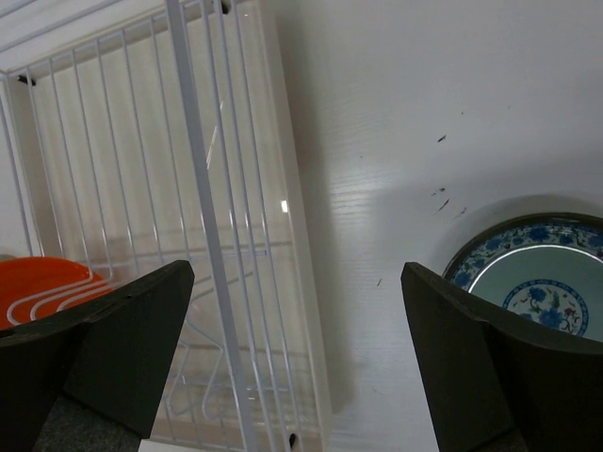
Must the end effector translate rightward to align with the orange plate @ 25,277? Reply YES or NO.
NO.
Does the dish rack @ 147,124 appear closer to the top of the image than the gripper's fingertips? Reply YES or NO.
YES.
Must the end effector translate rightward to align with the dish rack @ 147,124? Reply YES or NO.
NO.
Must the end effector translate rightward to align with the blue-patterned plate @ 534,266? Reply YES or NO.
YES.
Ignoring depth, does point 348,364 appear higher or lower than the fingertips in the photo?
Lower.
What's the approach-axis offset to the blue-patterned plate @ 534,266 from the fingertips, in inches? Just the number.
2.5
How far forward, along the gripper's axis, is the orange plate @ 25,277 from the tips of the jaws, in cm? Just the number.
8.0
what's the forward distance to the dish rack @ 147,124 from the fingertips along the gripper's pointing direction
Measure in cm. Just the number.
20.3
